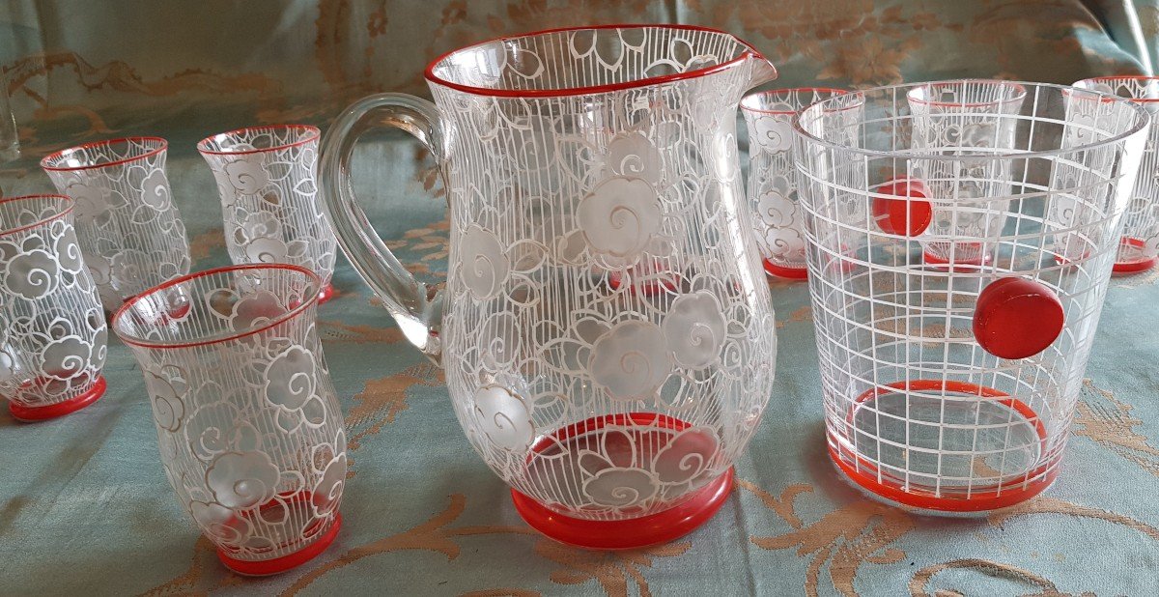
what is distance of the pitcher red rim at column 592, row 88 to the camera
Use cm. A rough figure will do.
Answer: 49 centimeters.
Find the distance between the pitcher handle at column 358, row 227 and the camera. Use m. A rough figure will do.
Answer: 0.57 meters.
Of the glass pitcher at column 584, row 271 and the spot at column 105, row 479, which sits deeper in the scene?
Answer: The spot at column 105, row 479.
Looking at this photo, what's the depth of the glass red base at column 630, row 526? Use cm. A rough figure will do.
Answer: 57 centimeters.
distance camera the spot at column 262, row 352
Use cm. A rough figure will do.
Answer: 55 centimeters.
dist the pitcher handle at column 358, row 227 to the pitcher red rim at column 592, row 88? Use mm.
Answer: 137 millimeters.
